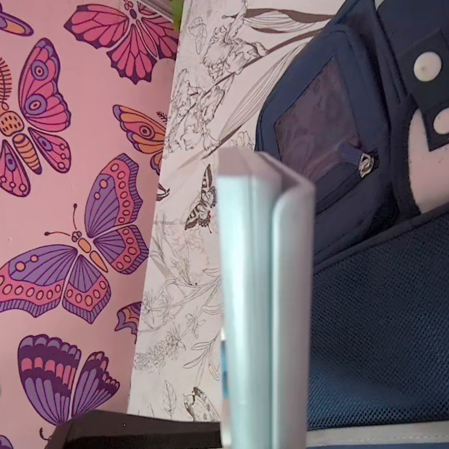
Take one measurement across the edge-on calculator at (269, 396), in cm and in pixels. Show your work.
Actual size ≈ 1.7 cm
Edge pixels: (223, 396), (307, 396)
Apparent size = 307 − 223 = 84 px
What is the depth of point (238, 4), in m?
0.53
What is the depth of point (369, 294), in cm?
24.5
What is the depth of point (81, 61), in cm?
62.0
